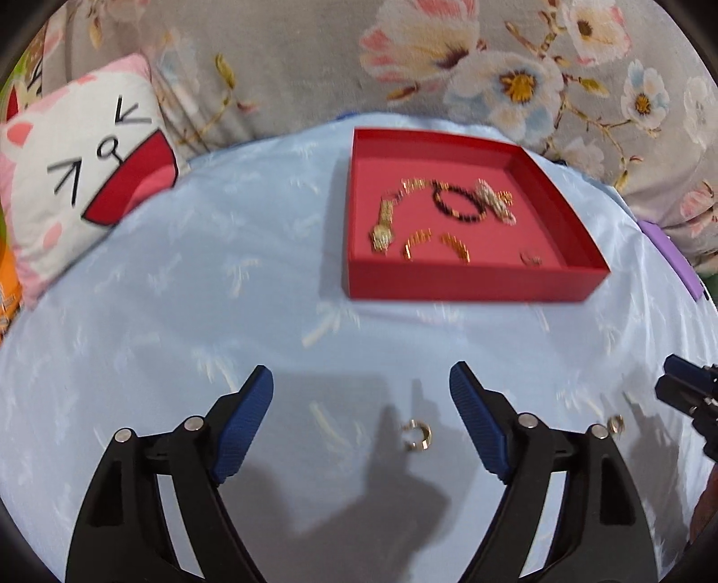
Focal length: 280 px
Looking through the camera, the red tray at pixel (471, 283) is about 19.1 cm away.
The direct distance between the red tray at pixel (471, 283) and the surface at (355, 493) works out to 16.0 cm.
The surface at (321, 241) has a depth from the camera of 26.1 cm.
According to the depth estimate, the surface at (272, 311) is 20.1 cm from the camera.
